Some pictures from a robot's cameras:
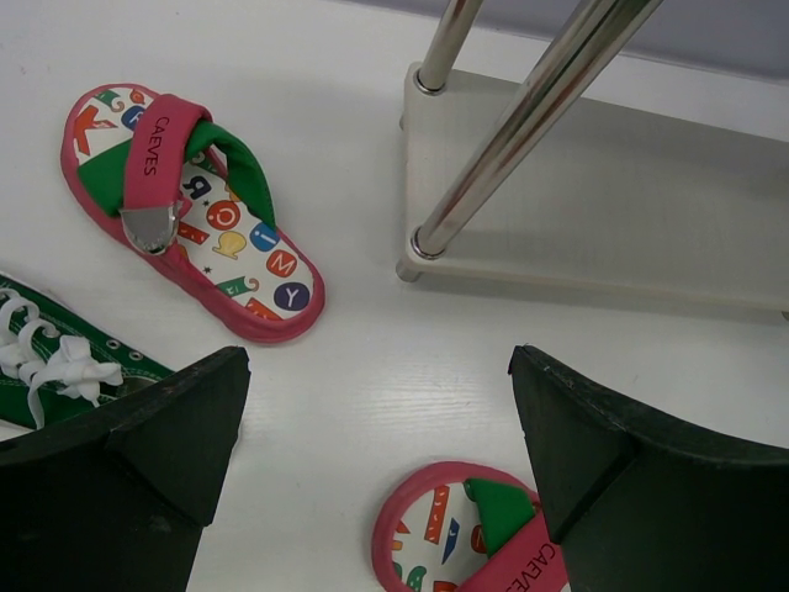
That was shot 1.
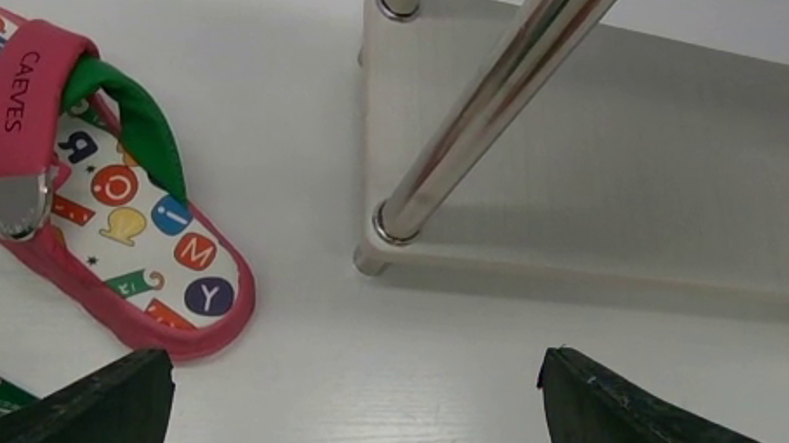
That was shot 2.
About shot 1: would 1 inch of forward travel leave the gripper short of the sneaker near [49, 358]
Yes

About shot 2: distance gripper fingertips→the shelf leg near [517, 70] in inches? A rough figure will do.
The straight-line distance between the gripper tips and the shelf leg near [517, 70] is 6 inches.

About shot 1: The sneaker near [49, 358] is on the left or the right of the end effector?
To bring the tool in line with the sneaker near [49, 358], nudge it left.

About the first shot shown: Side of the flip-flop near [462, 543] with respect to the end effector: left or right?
With respect to the fingers, the flip-flop near [462, 543] is located on the right.

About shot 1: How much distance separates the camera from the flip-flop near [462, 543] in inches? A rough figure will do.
The distance from the camera to the flip-flop near [462, 543] is 14 inches.

